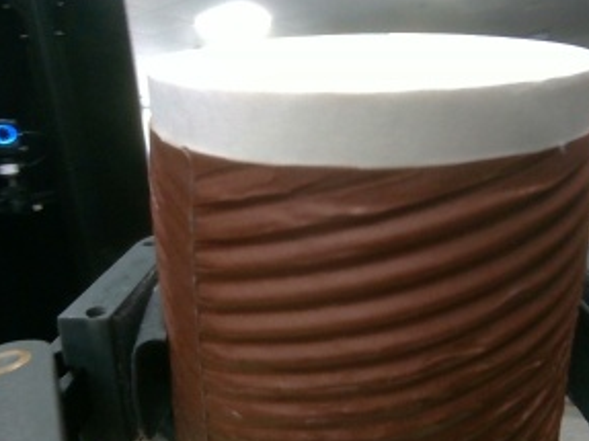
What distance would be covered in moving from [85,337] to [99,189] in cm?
152.2

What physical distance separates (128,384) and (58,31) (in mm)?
1558

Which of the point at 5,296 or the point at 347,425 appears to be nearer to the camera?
the point at 347,425

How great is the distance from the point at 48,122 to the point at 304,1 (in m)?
2.414

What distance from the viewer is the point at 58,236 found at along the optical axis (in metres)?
1.405

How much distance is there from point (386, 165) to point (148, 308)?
0.049 m

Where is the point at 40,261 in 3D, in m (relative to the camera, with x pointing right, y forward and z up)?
(-0.759, 1.363, -0.123)

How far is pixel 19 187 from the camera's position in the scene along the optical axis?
1311mm

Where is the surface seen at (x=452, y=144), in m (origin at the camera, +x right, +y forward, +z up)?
(0.017, 0.047, 0.008)

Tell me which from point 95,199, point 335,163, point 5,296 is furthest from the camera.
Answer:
point 95,199

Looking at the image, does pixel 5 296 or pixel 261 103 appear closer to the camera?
pixel 261 103

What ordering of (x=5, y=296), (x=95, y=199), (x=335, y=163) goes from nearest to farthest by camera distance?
(x=335, y=163) → (x=5, y=296) → (x=95, y=199)

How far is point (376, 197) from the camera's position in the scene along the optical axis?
4.8 centimetres

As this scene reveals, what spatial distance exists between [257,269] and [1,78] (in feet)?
5.000

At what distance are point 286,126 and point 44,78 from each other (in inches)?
60.11

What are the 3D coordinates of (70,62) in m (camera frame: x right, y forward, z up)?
(-0.675, 1.378, 0.478)

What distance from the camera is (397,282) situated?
0.164 feet

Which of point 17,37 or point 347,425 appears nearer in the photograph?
point 347,425

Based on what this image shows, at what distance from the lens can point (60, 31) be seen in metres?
1.354

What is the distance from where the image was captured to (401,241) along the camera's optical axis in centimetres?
4.9

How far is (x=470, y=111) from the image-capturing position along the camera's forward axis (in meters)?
0.046

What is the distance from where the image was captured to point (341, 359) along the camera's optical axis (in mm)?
53

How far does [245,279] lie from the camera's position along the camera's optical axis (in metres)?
0.054
